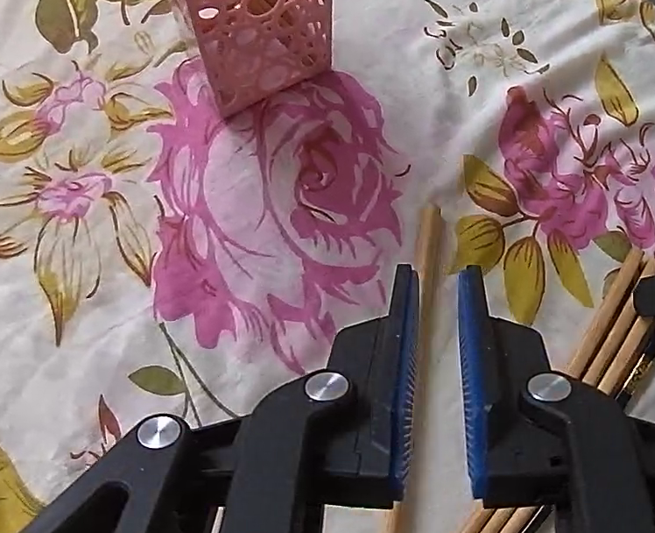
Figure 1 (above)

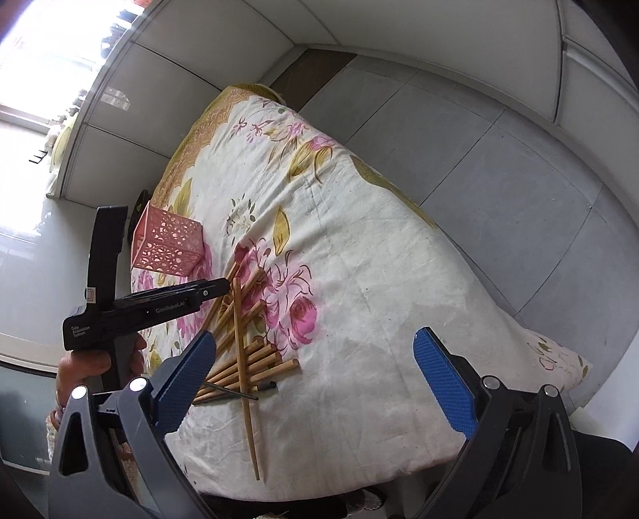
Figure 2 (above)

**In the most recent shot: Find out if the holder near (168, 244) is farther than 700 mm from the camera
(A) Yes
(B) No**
(B)

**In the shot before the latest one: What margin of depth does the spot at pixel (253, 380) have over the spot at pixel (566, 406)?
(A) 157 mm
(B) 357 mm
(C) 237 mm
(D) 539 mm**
(A)

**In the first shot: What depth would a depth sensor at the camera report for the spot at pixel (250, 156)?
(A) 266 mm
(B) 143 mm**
(A)

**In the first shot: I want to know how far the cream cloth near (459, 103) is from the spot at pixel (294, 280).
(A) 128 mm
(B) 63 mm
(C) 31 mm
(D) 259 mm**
(A)

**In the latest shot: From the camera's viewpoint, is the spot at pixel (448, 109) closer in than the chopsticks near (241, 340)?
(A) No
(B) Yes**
(A)

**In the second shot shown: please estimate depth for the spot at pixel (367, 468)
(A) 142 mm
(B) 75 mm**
(A)

